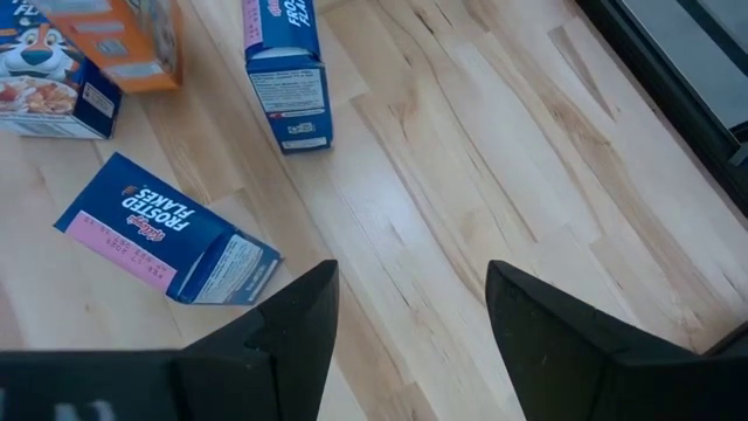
1. How far are the pincers' tips from the orange box located at (123, 30)?
25.1 cm
2. how far forward along the tool axis is the blue box located at (61, 98) relative to the finger tips
17.4 cm
3. lateral/vertical alignment correction for the blue box located at (61, 98)
left: 23.2 cm, up: 3.9 cm
